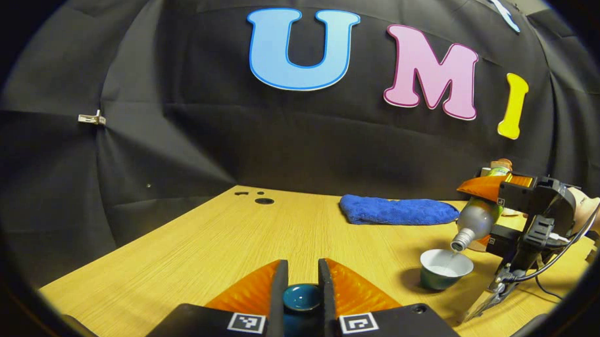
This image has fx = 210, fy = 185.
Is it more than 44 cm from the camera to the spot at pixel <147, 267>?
No.
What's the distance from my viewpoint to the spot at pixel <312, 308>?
8.5 cm.
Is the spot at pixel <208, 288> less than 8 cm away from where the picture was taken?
No.
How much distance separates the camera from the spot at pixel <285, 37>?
50.7 cm.
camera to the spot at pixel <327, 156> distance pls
64.6 cm.
